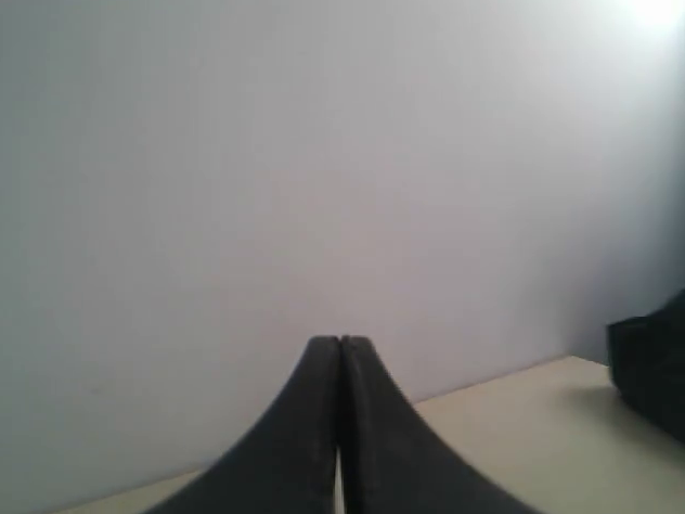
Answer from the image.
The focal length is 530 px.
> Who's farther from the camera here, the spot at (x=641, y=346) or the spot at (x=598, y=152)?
The spot at (x=598, y=152)
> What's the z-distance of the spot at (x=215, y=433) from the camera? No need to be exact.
70 cm
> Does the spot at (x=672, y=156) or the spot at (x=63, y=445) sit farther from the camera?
The spot at (x=672, y=156)
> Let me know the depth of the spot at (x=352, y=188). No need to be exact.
75 cm
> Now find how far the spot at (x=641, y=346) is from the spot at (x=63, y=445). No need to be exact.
77 cm
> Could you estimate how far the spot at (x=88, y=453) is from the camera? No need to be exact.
62 cm
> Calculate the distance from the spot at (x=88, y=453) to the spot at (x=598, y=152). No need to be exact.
99 cm
